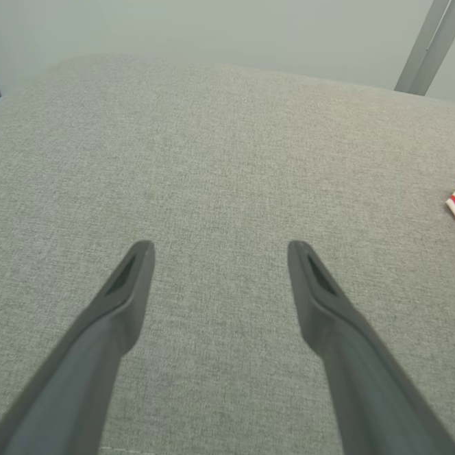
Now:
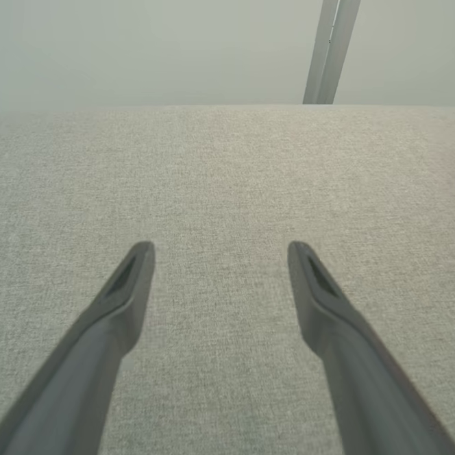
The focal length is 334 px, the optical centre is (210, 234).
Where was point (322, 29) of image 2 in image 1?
[432, 15]
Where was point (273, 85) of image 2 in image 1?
[370, 66]
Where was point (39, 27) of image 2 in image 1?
out of view
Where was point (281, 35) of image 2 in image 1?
[389, 16]
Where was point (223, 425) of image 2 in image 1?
hidden
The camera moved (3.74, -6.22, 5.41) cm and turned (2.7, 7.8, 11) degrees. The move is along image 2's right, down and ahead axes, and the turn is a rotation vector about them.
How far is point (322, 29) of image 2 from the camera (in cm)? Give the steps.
Same point in image 1: (432, 15)
Lens distortion: too large to triangulate
Depth by eye ≈ 64.4 cm
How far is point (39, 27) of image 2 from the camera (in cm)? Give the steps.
Same point in image 1: out of view, so can't triangulate
Depth by eye ≈ 58.3 cm
